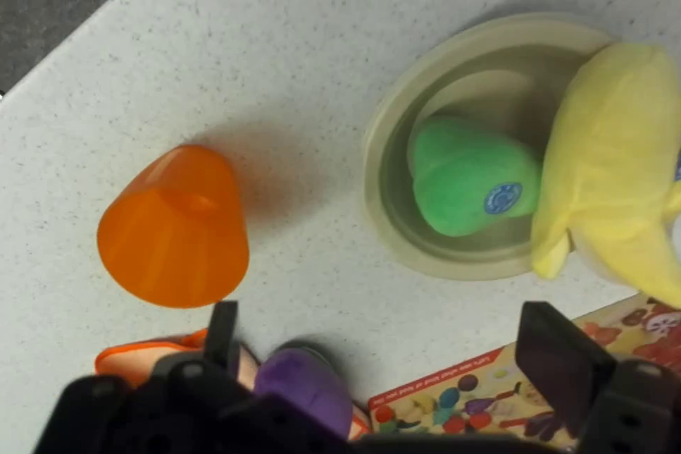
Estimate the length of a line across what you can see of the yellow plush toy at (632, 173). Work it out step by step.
True size ≈ 10.2 cm
Edge pixels: (613, 276), (656, 46)
Size in pixels = sqrt((656 - 613)^2 + (276 - 46)^2) = 234 px
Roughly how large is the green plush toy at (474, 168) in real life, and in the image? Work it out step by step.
True size ≈ 5.7 cm
Edge pixels: (467, 121), (484, 228)
Size in pixels = sqrt((484 - 467)^2 + (228 - 121)^2) = 108 px
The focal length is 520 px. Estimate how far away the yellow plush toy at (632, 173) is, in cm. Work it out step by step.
Depth = focal length * true size / size in pixels = 520 * 10.2 / 234 = 22.7 cm
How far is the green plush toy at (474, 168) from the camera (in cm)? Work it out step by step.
Depth = focal length * true size / size in pixels = 520 * 5.7 / 108 = 27.4 cm
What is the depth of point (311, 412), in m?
0.36
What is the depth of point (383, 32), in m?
0.27
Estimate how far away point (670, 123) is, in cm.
21.7
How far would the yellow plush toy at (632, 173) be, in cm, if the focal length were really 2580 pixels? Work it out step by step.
Depth = focal length * true size / size in pixels = 2580 * 10.2 / 234 = 112.5 cm
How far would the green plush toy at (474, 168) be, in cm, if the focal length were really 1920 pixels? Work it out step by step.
Depth = focal length * true size / size in pixels = 1920 * 5.7 / 108 = 101.3 cm
